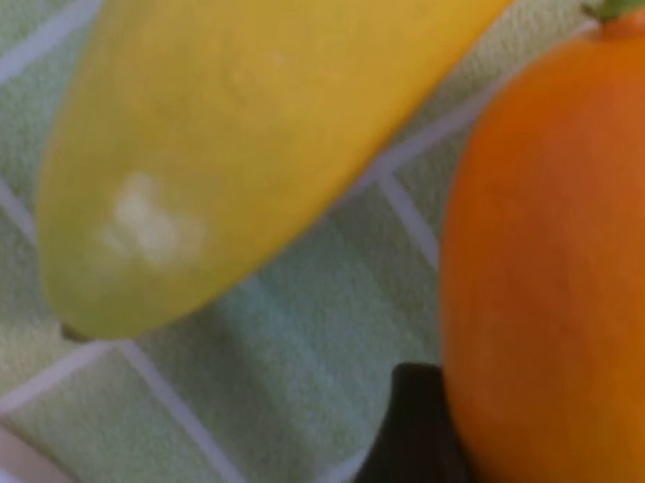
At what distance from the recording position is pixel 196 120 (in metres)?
0.082

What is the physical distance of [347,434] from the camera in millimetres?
131

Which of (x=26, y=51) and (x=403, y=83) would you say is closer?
(x=403, y=83)

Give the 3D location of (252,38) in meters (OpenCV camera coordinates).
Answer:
(-0.006, -0.018, 0.078)

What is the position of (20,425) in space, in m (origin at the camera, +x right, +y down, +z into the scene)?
(-0.046, 0.028, 0.134)

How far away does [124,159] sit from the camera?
8.6 cm

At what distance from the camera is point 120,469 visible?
0.135m

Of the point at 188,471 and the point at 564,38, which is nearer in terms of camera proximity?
the point at 564,38

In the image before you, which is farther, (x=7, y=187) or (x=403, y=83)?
(x=7, y=187)

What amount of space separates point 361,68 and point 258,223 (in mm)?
20

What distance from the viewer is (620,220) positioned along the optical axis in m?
0.078

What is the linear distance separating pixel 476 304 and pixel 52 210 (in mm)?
47

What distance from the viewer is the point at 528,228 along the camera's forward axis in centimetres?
8.5

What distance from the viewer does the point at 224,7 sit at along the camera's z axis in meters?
0.078

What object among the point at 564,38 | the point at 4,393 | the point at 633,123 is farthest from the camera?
the point at 4,393

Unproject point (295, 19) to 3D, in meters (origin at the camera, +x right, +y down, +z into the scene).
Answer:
(-0.002, -0.020, 0.077)

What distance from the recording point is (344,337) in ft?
0.415

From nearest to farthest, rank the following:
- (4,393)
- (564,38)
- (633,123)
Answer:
(633,123), (564,38), (4,393)

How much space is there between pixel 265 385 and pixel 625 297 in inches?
2.62

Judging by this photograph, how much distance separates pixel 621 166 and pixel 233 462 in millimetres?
80

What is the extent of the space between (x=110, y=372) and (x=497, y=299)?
6.8cm

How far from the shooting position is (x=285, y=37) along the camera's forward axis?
3.06 inches

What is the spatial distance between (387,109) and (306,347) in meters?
0.052
